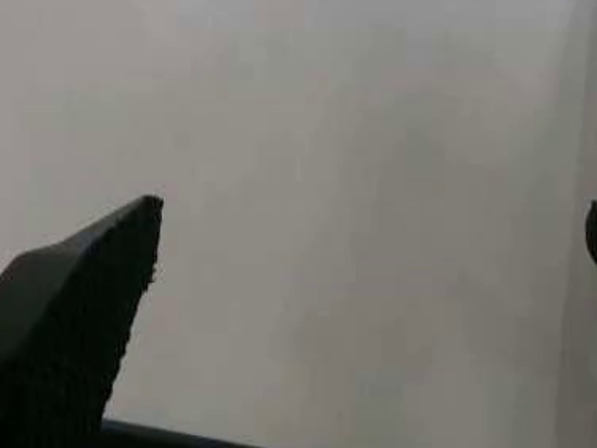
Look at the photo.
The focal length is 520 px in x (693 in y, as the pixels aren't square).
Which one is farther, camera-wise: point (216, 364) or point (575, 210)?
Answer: Point (216, 364), I'd say.
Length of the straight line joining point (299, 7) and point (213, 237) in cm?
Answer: That's roughly 18.8cm.
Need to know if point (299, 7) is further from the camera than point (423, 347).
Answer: no
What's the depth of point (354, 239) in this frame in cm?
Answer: The depth is 49.6cm.
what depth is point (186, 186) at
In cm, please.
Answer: It's about 51.1cm away.
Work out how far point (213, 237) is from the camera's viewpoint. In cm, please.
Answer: Roughly 52.2cm from the viewpoint.
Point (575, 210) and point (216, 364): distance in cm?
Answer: It's about 37.3cm.
